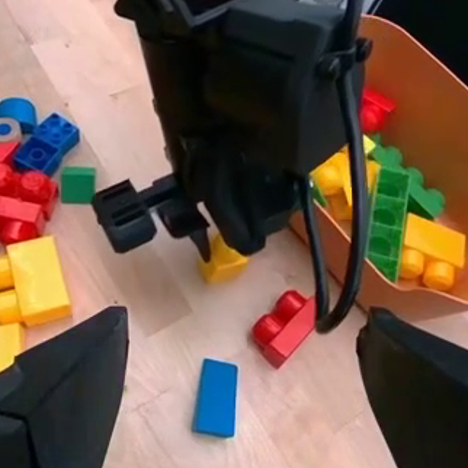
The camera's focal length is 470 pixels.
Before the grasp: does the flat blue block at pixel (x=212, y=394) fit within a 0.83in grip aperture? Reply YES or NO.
NO.
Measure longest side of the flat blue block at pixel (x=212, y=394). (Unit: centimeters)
5.9cm.
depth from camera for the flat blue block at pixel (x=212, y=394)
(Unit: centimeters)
37.1cm.
